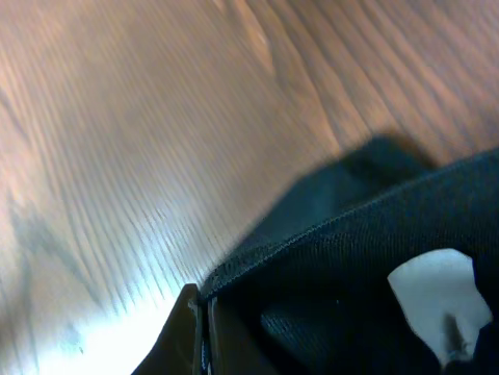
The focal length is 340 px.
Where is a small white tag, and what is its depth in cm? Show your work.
Location: (447, 311)
Edge pixels: (408, 324), (477, 291)
Span in the image = sqrt((477 - 408)^2 + (324 - 291)^2) = 76 px
True span ≈ 3.5 cm
Depth = focal length * true span / span in the image = 340 * 3.5 / 76 = 15.7 cm
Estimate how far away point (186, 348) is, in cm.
6.0
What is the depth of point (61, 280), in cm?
24.9
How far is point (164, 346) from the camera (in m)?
0.061
